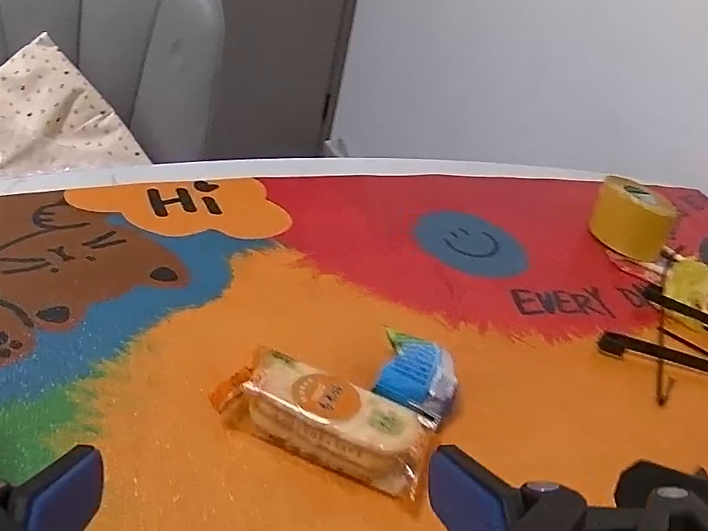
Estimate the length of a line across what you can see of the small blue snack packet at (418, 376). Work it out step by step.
Real span ≈ 3.9 cm
Edges: (390, 359), (455, 400)
Span in pixels = √((455 - 390)² + (400 - 359)²) = 77 px
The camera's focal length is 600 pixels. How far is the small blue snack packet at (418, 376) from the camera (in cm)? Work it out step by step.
Depth = focal length · real span / span in pixels = 600 · 3.9 / 77 = 30.4 cm
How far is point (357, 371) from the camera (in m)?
0.320
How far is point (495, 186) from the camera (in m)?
0.537
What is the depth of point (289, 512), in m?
0.248
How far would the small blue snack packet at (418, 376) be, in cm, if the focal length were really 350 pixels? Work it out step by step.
Depth = focal length · real span / span in pixels = 350 · 3.9 / 77 = 17.7 cm
